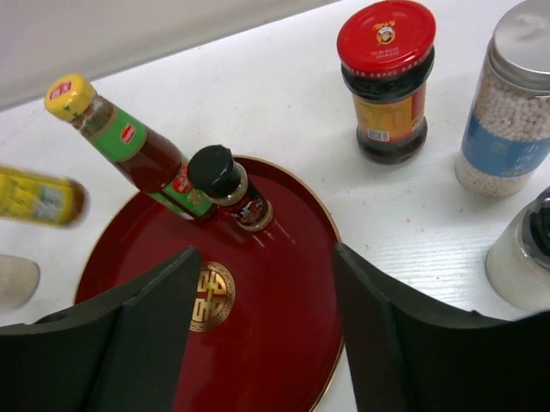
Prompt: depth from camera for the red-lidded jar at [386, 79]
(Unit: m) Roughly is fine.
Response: 0.23 metres, roughly.

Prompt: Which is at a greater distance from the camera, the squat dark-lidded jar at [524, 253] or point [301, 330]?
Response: I think point [301, 330].

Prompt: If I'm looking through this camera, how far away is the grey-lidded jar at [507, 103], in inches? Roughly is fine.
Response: Roughly 8 inches.

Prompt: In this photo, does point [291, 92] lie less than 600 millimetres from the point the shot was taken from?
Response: yes

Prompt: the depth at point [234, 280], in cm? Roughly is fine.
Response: That's 34 centimetres.

